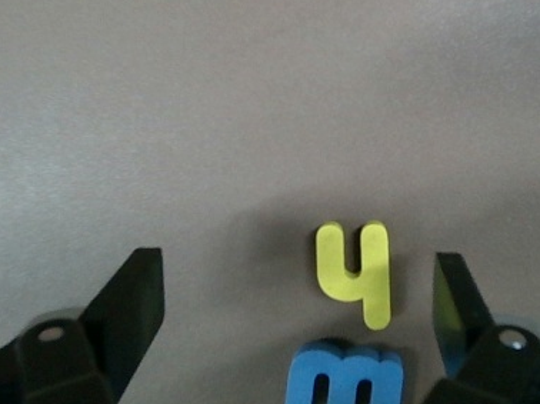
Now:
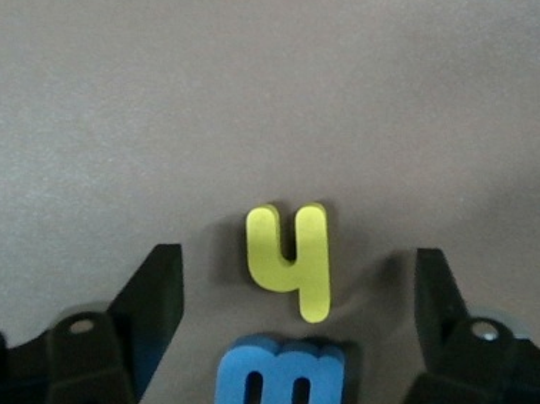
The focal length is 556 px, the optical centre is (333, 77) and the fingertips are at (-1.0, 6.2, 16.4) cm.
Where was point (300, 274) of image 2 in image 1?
[364, 285]
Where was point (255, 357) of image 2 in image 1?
[322, 361]
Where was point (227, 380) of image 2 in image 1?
[297, 381]
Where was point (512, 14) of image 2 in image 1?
[524, 35]
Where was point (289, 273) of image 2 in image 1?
[354, 284]
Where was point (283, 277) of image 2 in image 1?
[349, 288]
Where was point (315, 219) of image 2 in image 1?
[378, 235]
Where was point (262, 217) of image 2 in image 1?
[330, 233]
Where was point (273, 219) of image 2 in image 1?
[340, 235]
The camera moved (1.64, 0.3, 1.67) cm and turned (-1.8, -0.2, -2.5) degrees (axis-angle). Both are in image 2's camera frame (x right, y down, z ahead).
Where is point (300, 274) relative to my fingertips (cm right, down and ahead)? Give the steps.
In image 1: (364, 285)
Lens distortion: small
Without the rotation = (364, 285) rotated by (1.8, 0.2, 2.5) degrees = (357, 267)
Parallax in x = 357 - 300 = 57 px
Pixels from centre = 357 - 333 = 24 px
Depth = (focal length * move right - pixels from centre * move ahead) / parallax = (556 * 1.64 - 24 * 1.67) / 57 = (911.84 - 40.08) / 57 = 871.76 / 57 = 15.3 cm
Right of the camera = (x - centre x) * depth / focal length = (300 - 333) * 15.3 / 556 = -0.9 cm
Down from the camera = (y - centre y) * depth / focal length = (274 - 77) * 15.3 / 556 = 5.4 cm
Offset = (right, down, depth) - fingertips = (-0.9, 5.4, 15.3) - (-1.0, 6.2, 16.4) = (0.1, -0.8, -1.1) cm
Between the fingers? yes
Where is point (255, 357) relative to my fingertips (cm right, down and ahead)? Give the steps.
In image 1: (322, 361)
Lens distortion: small
Without the rotation = (322, 361) rotated by (1.8, 0.2, 2.5) degrees = (312, 339)
Parallax in x = 312 - 255 = 57 px
Pixels from centre = 312 - 333 = -21 px
Depth = (focal length * move right - pixels from centre * move ahead) / parallax = (556 * 1.64 - (-21) * 1.67) / 57 = (911.84 - (-35.07)) / 57 = 946.91 / 57 = 16.6 cm
Right of the camera ≈ -2.4 cm
Down from the camera ≈ 8.5 cm
Offset = (right, down, depth) - fingertips = (-2.4, 8.5, 16.6) - (-1.0, 6.2, 16.4) = (-1.4, 2.3, 0.2) cm
Between the fingers? no
